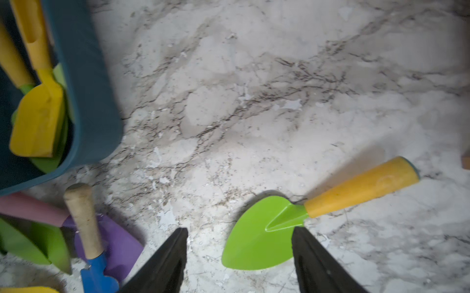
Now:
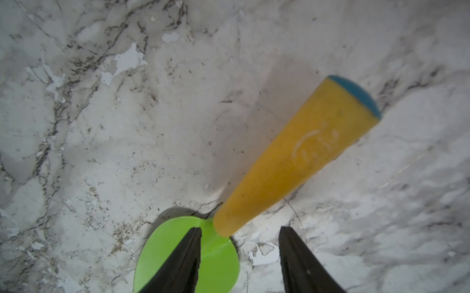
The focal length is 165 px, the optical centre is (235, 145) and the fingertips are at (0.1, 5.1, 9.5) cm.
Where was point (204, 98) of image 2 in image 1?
[323, 138]
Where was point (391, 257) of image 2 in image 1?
[394, 271]
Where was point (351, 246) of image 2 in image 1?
[372, 255]
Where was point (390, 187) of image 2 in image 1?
[404, 225]
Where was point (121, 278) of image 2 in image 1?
[210, 226]
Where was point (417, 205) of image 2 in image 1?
[416, 241]
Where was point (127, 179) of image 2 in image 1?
[256, 162]
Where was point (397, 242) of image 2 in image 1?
[400, 261]
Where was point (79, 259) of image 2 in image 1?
[188, 201]
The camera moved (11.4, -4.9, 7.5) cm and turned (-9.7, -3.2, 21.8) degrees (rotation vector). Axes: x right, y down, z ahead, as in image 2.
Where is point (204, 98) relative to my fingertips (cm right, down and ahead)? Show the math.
Same point in image 1: (323, 138)
Lens distortion: small
Without the rotation = (323, 138) rotated by (9.7, 3.2, -21.8) degrees = (324, 73)
Parallax in x = 324 − 204 = 120 px
Pixels from centre = 324 − 235 = 89 px
Depth = (focal length × move right − pixels from centre × move ahead) / parallax = (165 × 11.4 − 89 × 7.5) / 120 = (1881 − 667.5) / 120 = 1213.5 / 120 = 10.1 cm
Right of the camera ≈ -1.9 cm
Down from the camera ≈ -2.7 cm
Offset = (right, down, depth) − fingertips = (-1.9, -2.7, 10.1) − (0.1, 5.1, 9.5) = (-2.0, -7.8, 0.6) cm
Between the fingers? no
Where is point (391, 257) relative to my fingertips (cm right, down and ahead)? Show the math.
Same point in image 1: (394, 271)
Lens distortion: small
Without the rotation = (394, 271) rotated by (9.7, 3.2, -21.8) degrees = (430, 173)
Parallax in y = 173 − 257 = -84 px
Pixels from centre = 173 − 145 = 28 px
Depth = (focal length × move down − pixels from centre × move ahead) / parallax = (165 × (-4.9) − 28 × 7.5) / (-84) = (-808.5 − 210) / (-84) = -1018.5 / (-84) = 12.1 cm
Right of the camera ≈ 11.5 cm
Down from the camera ≈ 7.7 cm
Offset = (right, down, depth) − fingertips = (11.5, 7.7, 12.1) − (0.1, 5.1, 9.5) = (11.4, 2.6, 2.6) cm
Between the fingers? no
